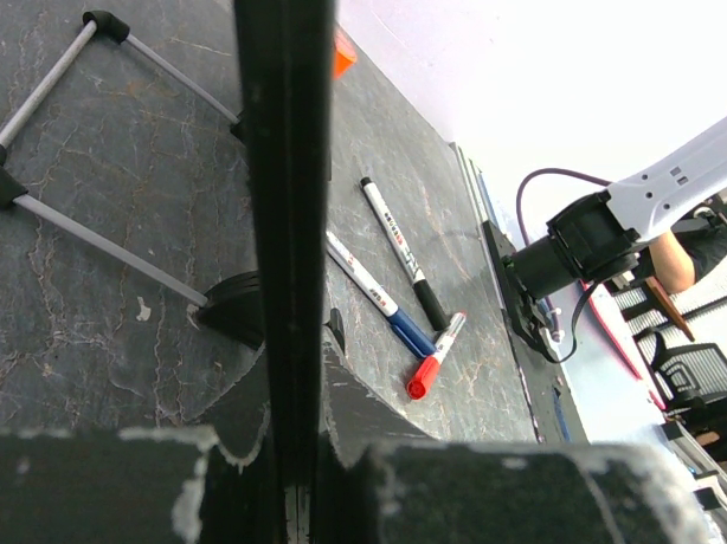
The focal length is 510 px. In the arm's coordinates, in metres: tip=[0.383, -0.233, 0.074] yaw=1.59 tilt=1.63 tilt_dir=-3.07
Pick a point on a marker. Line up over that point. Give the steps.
Marker: at (436, 313)
Going straight down, the gripper lands at: (178, 421)
Error right in the image: about 0.200 m
Error up in the image: about 0.160 m
Image right, in the arm's axes = (cos(yaw), sin(yaw)) = (cos(1.59), sin(1.59)) = (-0.019, 1.000)
Image up, in the arm's axes = (-sin(yaw), cos(yaw)) = (-1.000, -0.019)
Move = error right * image right + error up * image up = 0.200 * (-0.019, 1.000) + 0.160 * (-1.000, -0.019) = (-0.164, 0.197) m
Goal = tip + move = (0.383, -0.233) + (-0.164, 0.197) = (0.219, -0.036) m
Length of the move = sqrt((-0.164)^2 + 0.197^2) = 0.256 m
Lined up already (within 0.02 m)? 0.256 >= 0.02, so no
